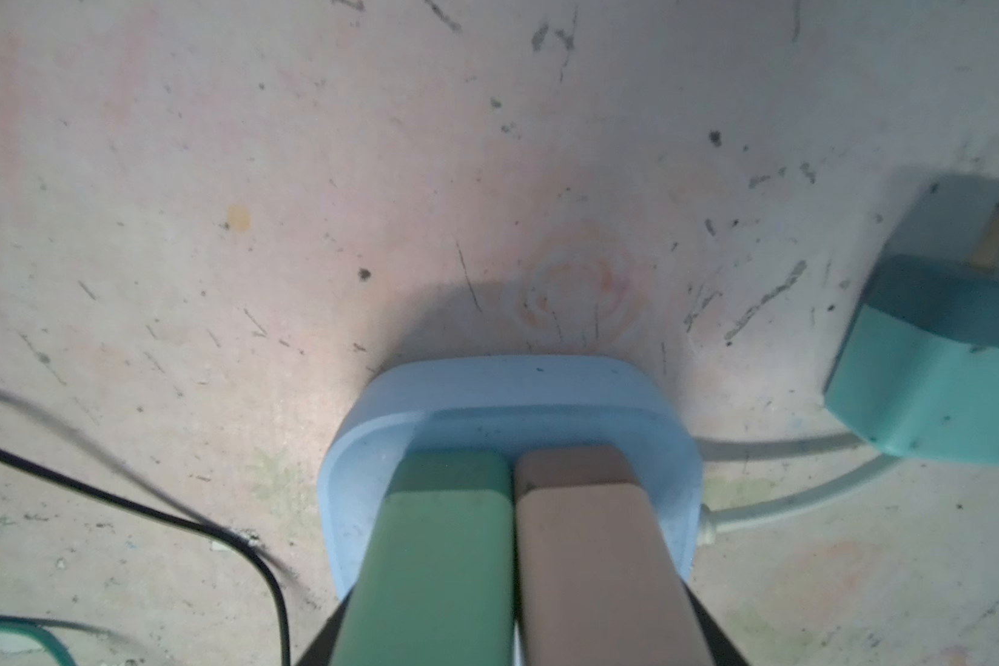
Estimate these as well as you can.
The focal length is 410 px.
Operator: To drag a cursor across this photo from the blue power cube at (355, 464) to the pink adapter at (588, 559), which way would you move the mouse, left or right? Format: JSON
Robot: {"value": "right"}
Operator: A point further along the ray from the green adapter at (952, 385) past the blue power cube at (355, 464) lies on which side of the blue power cube at (355, 464), right or left? Format: JSON
Robot: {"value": "left"}
Operator: If the arm adds an item to the right end of the row formed by the pink adapter at (588, 559) and the teal adapter at (953, 350), which one does it go next to, the teal adapter at (953, 350) or the pink adapter at (588, 559)? Format: JSON
Robot: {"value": "the teal adapter"}
